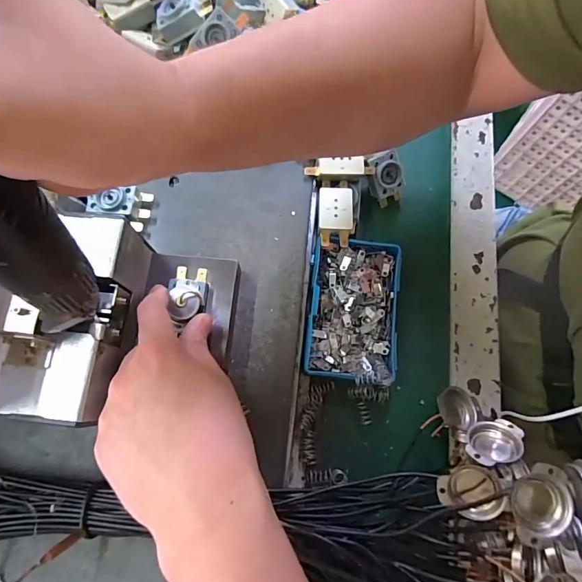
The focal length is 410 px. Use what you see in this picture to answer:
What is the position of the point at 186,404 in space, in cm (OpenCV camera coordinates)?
(-5.3, 5.7, 20.5)

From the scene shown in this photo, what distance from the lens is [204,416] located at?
7.98 inches

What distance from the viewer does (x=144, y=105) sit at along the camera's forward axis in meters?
0.121

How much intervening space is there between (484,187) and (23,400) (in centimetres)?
40.0

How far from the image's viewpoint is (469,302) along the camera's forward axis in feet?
1.173

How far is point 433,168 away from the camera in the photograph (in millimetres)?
391

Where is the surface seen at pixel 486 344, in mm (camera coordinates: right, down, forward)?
(161, 44, 348)

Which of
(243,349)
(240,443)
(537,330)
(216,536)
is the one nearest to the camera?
(216,536)

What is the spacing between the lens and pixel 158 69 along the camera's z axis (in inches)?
5.22

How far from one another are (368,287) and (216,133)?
0.731ft

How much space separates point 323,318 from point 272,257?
66 millimetres

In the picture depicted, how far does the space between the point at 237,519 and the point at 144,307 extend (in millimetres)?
133

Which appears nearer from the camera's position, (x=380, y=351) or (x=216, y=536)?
(x=216, y=536)

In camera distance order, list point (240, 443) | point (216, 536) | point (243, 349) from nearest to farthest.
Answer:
point (216, 536), point (240, 443), point (243, 349)

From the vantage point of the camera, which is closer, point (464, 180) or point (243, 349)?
point (243, 349)

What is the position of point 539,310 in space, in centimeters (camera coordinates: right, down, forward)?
(20.9, 1.7, 35.6)

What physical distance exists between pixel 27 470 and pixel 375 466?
259 mm

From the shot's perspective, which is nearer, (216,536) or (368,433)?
(216,536)

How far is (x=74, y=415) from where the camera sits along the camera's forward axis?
0.223 meters

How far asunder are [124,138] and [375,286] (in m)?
0.261

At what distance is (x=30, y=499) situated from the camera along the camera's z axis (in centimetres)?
25.5

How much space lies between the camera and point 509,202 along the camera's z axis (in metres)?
1.161

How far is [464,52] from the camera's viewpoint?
8.99 inches
